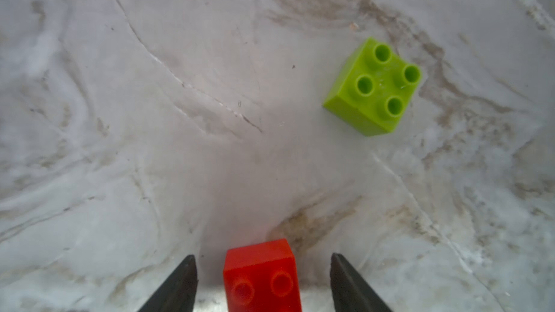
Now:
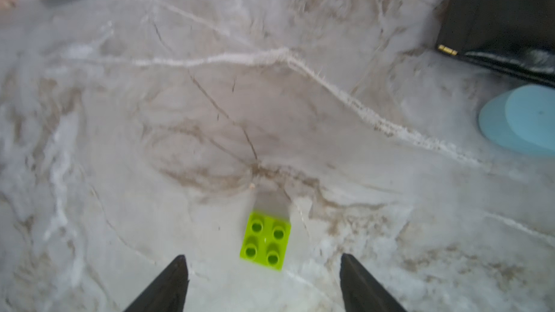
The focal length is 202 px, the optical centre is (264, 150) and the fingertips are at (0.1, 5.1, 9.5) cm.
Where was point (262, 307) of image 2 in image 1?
[328, 189]
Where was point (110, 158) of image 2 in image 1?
out of view
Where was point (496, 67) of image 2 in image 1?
out of view
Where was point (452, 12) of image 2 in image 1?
out of view
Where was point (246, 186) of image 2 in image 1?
[347, 22]
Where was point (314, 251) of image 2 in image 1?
[414, 139]
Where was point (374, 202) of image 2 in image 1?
[501, 102]
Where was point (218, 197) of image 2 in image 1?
[303, 23]
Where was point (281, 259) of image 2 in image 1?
[405, 111]
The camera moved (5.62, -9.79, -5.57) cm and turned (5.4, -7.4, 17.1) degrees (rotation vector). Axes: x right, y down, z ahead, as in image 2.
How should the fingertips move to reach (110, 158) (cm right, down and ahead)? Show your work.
In image 1: out of view, so can't triangulate
Depth by eye ~ 18.2 cm
Right of the camera = (x - centre x) * depth / focal length = (110 - 264) * 18.2 / 202 = -13.9 cm
Down from the camera = (y - centre y) * depth / focal length = (158 - 150) * 18.2 / 202 = 0.7 cm
Offset = (right, down, depth) - fingertips = (-13.9, 0.7, 18.2) - (0.1, 5.1, 9.5) = (-14.0, -4.4, 8.7) cm
Between the fingers? no
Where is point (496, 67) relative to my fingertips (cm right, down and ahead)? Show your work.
In image 1: out of view, so can't triangulate
Depth by eye ~ 15.7 cm
Right of the camera ~ 18.0 cm
Down from the camera ~ -6.0 cm
Offset = (right, down, depth) - fingertips = (18.0, -6.0, 15.7) - (0.1, 5.1, 9.5) = (17.9, -11.1, 6.2) cm
Between the fingers? no
